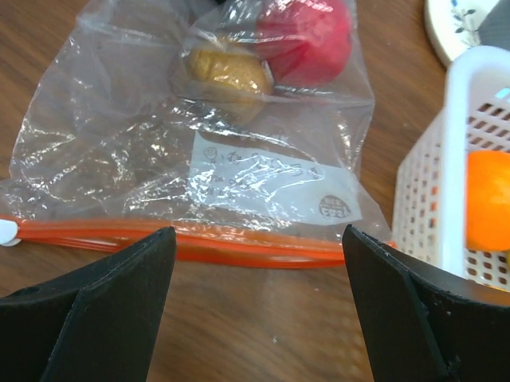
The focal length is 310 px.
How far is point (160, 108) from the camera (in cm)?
24.1
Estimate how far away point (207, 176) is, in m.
0.234
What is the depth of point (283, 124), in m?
0.264
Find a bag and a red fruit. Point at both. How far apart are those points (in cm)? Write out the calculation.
Bag: pixel (209, 119), depth ≈ 24.9 cm
Red fruit: pixel (289, 32), depth ≈ 23.2 cm
Gap in the image plane ≈ 8.8 cm
Depth gap = 24.9 - 23.2 = 1.7 cm
Straight-line distance = √(gap in the image plane² + depth gap²) = √(8.8² + 1.7²) = 9.0 cm
